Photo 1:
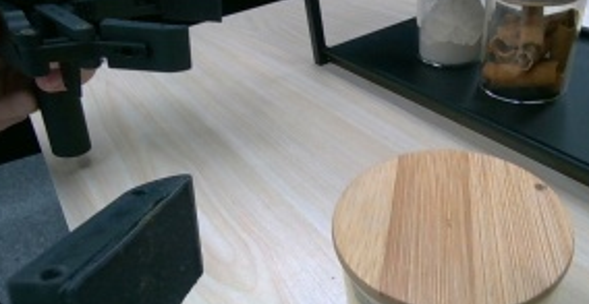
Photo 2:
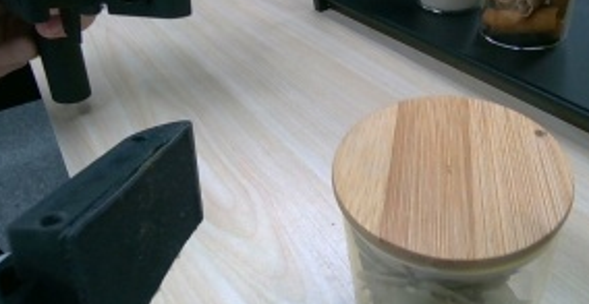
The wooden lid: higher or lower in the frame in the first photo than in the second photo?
lower
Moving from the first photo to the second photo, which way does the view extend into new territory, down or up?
down
